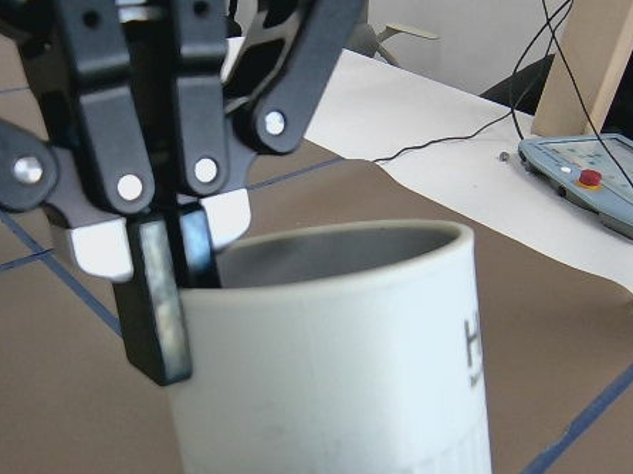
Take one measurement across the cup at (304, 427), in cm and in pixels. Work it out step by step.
True size ≈ 6.9 cm
Edges: (179, 438), (486, 412)
Size in the image = √((486 − 179)² + (438 − 412)²) = 308 px
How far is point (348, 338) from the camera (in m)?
0.126
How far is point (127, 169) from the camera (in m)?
0.125
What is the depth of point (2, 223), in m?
0.620
